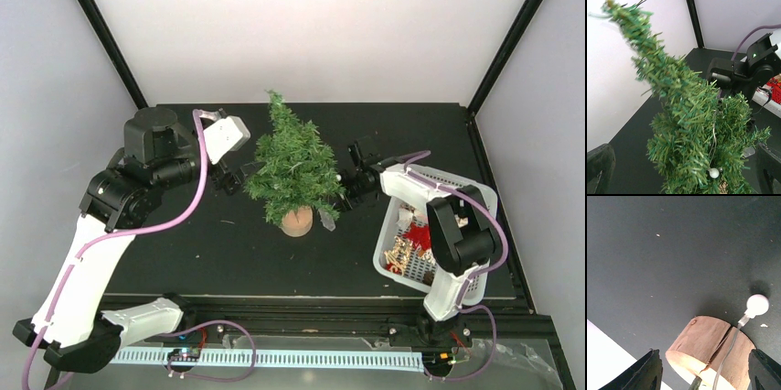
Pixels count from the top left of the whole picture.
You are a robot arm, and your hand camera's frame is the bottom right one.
- I'm about to grab the small white bead at column 757, row 305. How wide is it?
- The small white bead at column 757, row 305 is roughly 19mm across.
- I want to know how far the small white bead at column 757, row 305 is from the camera.
- The distance from the camera to the small white bead at column 757, row 305 is 130mm.
